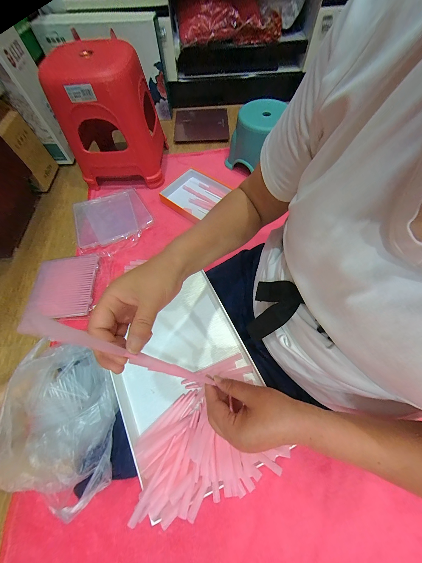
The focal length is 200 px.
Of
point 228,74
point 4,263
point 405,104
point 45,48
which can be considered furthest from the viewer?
point 228,74

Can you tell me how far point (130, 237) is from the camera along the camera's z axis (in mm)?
687

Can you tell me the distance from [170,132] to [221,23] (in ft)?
1.57

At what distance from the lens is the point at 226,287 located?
1.416 ft

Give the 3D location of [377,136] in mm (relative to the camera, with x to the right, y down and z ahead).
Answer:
(130, -113, 155)

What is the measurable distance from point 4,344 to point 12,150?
63.5 centimetres

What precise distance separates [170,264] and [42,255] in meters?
0.68

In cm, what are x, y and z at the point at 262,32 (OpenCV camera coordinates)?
(23.3, -112.3, 89.5)

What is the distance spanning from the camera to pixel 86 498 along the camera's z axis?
0.32 metres

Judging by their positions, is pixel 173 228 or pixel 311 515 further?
pixel 173 228

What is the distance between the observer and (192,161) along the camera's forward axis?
0.88m

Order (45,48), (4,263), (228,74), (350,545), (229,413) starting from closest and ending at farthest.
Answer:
1. (229,413)
2. (350,545)
3. (4,263)
4. (45,48)
5. (228,74)

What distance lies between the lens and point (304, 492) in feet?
1.39

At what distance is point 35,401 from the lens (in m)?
0.41

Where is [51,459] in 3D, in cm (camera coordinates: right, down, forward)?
(-26.7, 29.8, 33.3)

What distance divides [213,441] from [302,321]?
0.23 meters

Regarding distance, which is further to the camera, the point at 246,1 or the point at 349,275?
the point at 246,1

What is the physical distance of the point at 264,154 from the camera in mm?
281

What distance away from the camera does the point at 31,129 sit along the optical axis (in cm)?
71.5

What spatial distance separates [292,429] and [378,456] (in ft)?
0.28

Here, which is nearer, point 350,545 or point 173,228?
point 350,545

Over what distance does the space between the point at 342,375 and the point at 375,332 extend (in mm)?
121

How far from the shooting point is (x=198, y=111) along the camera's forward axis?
1.06 m
